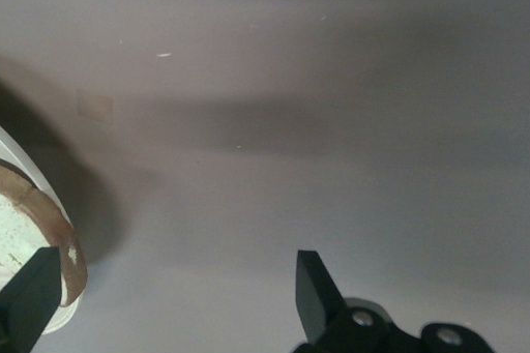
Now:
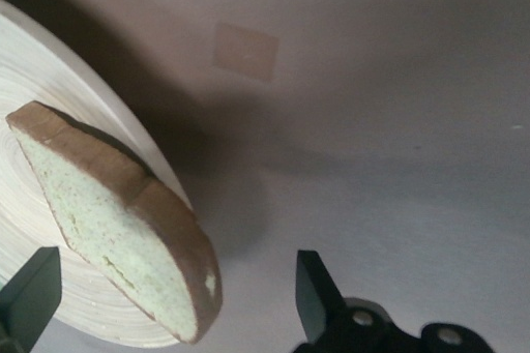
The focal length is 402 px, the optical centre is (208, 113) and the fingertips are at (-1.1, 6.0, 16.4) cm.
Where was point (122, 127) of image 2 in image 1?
[13, 156]
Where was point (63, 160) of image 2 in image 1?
out of view
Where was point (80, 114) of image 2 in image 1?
out of view
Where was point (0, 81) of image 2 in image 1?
out of view
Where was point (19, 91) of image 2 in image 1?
out of view
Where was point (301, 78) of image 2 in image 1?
[129, 122]
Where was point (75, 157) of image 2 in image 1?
out of view
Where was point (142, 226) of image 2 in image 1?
[25, 217]
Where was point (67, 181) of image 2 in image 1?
out of view
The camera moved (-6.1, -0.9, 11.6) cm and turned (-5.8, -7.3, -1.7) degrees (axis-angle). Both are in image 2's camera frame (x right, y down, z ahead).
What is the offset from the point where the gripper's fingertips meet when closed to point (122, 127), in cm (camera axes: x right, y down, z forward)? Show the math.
Match in image 1: (13, 156)
Lens distortion: small
With the camera's turn undone = (13, 156) rotated by (5.8, 7.3, 1.7) degrees = (73, 109)
Parallax in x = 73 - 122 = -49 px
Pixels from centre = 73 - 208 = -135 px
Depth = (focal length × move right - pixels from centre × move ahead) / parallax = (402 × (-6.1) - (-135) × 11.6) / (-49) = (-2452.2 - (-1566)) / (-49) = -886.2 / (-49) = 18.1 cm
Right of the camera = (x - centre x) × depth / focal length = (122 - 208) × 18.1 / 402 = -3.9 cm
Down from the camera = (y - centre y) × depth / focal length = (127 - 113) × 18.1 / 402 = 0.6 cm
Offset = (right, down, depth) - fingertips = (-3.9, 0.6, 18.1) - (-1.1, 6.0, 16.4) = (-2.8, -5.4, 1.7) cm
Is that point where the fingertips would close? no
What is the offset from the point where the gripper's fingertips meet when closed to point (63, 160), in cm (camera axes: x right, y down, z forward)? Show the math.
Match in image 1: out of view, so can't triangulate
Depth ≈ 20.1 cm
Right of the camera = (x - centre x) × depth / focal length = (63 - 208) × 20.1 / 402 = -7.2 cm
Down from the camera = (y - centre y) × depth / focal length = (160 - 113) × 20.1 / 402 = 2.4 cm
Offset = (right, down, depth) - fingertips = (-7.2, 2.4, 20.1) - (-1.1, 6.0, 16.4) = (-6.1, -3.6, 3.7) cm
Is that point where the fingertips would close? no
